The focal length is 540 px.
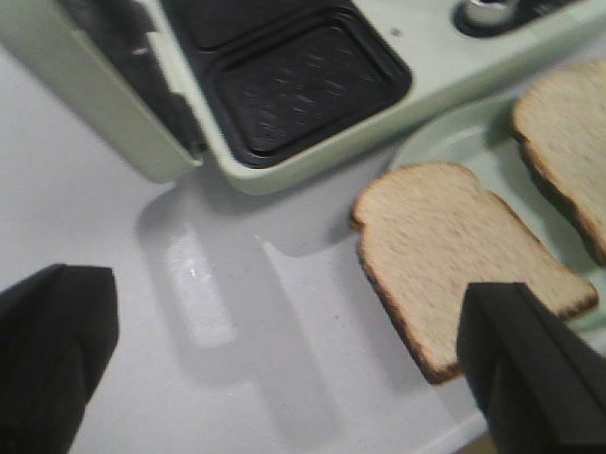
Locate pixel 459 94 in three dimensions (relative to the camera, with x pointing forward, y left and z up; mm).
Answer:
(381, -112, 94)

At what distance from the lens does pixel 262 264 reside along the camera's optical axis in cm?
38.7

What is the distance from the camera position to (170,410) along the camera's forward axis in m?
0.350

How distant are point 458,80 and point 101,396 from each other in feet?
1.044

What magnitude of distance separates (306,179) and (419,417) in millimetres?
185

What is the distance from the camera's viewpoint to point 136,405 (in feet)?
1.168

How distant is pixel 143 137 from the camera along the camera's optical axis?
0.279 metres

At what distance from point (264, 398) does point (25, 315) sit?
0.271m

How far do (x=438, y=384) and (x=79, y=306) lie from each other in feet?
0.788

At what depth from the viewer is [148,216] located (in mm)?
425

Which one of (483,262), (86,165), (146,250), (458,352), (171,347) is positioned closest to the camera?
(458,352)

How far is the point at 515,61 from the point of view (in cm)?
37.7

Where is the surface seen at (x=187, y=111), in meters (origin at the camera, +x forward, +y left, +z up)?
(0.375, 0.082, 0.082)

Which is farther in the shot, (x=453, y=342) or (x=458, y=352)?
(x=453, y=342)

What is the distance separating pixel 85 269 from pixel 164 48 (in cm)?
35.2

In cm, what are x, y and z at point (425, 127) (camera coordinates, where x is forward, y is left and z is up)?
(39.0, -8.9, 7.3)

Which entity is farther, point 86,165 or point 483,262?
point 86,165

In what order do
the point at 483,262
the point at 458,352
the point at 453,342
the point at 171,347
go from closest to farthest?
the point at 458,352
the point at 453,342
the point at 483,262
the point at 171,347

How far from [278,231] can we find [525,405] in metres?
0.321

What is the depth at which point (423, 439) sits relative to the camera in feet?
1.044

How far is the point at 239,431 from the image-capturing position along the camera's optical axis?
13.25 inches

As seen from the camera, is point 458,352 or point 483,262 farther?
point 483,262

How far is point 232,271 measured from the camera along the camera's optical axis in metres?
0.389
